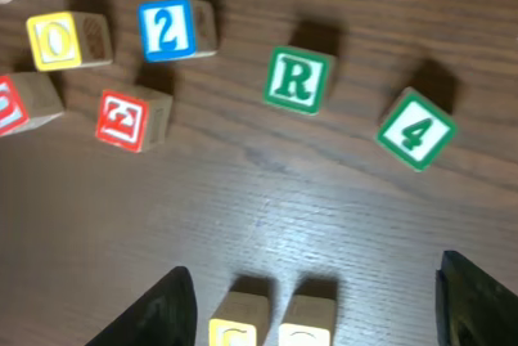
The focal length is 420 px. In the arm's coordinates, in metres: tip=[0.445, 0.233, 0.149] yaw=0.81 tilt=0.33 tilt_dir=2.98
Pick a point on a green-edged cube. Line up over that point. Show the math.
Green-edged cube: at (418, 130)
Spot straight below the gripper: (355, 158)
Offset right in the picture ≈ 0.032 m
Offset up in the picture ≈ 0.023 m
Picture right, in the arm's axes = (cos(yaw), sin(yaw)) = (cos(0.81), sin(0.81)) = (0.689, 0.724)
Picture up, in the arm's axes = (-sin(yaw), cos(yaw)) = (-0.724, 0.689)
Move = offset right * picture right + offset up * picture up = 0.032 * (0.689, 0.724) + 0.023 * (-0.724, 0.689) = (0.005, 0.039) m
Goal = tip + move = (0.445, 0.233) + (0.005, 0.039) = (0.450, 0.272) m
Length of the move = sqrt(0.005^2 + 0.039^2) = 0.039 m
Lined up already (within 0.02 m)? 0.039 >= 0.02, so no
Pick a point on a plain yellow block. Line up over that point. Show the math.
Plain yellow block: at (306, 327)
Spot straight below the gripper: (355, 158)
Offset right in the picture ≈ -0.024 m
Offset up in the picture ≈ -0.096 m
Picture right, in the arm's axes = (cos(yaw), sin(yaw)) = (cos(0.81), sin(0.81)) = (0.689, 0.724)
Picture up, in the arm's axes = (-sin(yaw), cos(yaw)) = (-0.724, 0.689)
Move = offset right * picture right + offset up * picture up = -0.024 * (0.689, 0.724) + (-0.096) * (-0.724, 0.689) = (0.053, -0.084) m
Goal = tip + move = (0.445, 0.233) + (0.053, -0.084) = (0.498, 0.149) m
Length of the move = sqrt(0.053^2 + (-0.084)^2) = 0.099 m
Lined up already (within 0.02 m)? 0.099 >= 0.02, so no
